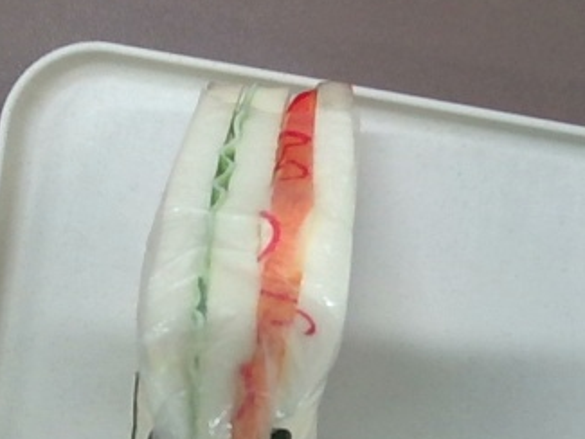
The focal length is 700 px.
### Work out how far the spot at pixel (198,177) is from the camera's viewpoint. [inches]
About 7.4 inches.

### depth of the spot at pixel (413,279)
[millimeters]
About 261 millimeters.

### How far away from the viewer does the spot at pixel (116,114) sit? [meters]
About 0.254 meters.

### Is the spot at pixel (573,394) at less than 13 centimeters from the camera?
No.

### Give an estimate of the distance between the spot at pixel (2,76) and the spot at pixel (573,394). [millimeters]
About 244 millimeters.

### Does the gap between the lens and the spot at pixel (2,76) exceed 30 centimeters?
No.

